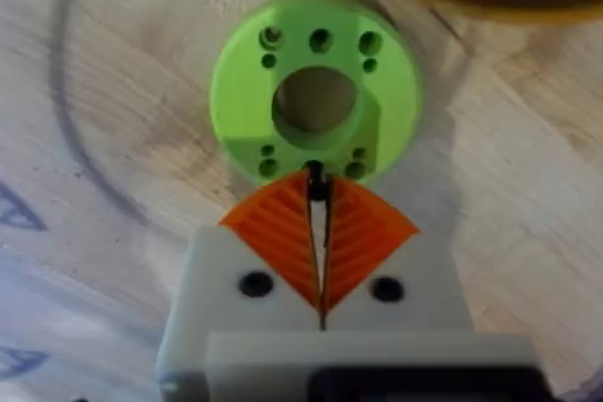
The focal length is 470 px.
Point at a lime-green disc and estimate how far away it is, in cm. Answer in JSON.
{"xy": [311, 35], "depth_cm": 18.4}
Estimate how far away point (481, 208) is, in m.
0.249
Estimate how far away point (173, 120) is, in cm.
21.7
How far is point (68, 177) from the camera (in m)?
0.229
